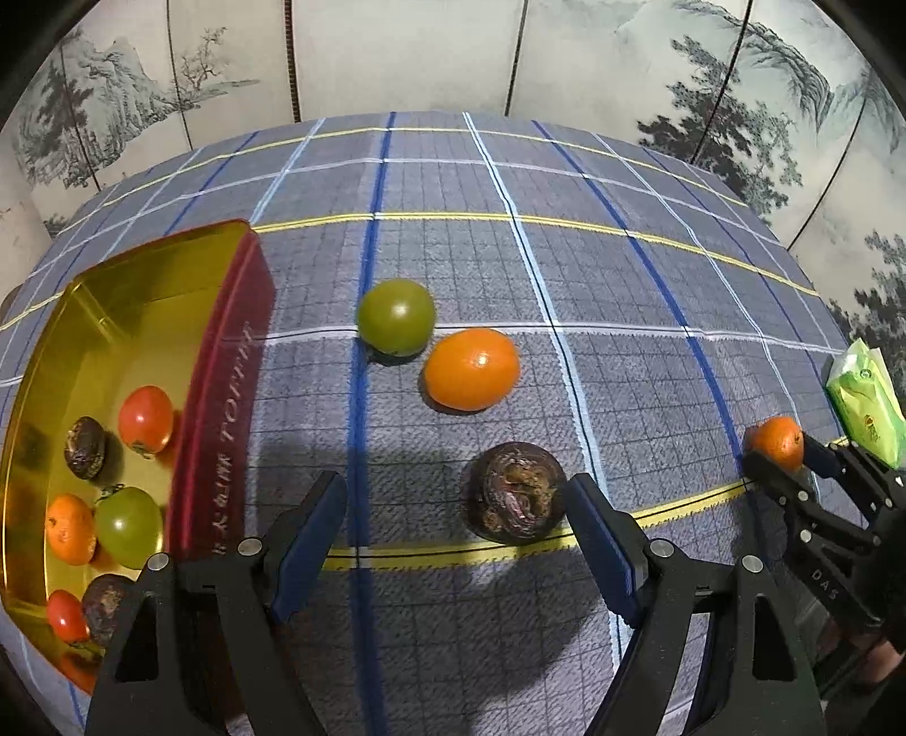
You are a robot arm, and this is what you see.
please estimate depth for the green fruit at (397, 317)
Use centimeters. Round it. 14
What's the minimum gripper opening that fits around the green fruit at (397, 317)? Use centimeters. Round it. 4
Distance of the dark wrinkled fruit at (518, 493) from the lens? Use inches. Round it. 5
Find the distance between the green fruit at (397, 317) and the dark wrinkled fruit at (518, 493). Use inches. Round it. 3
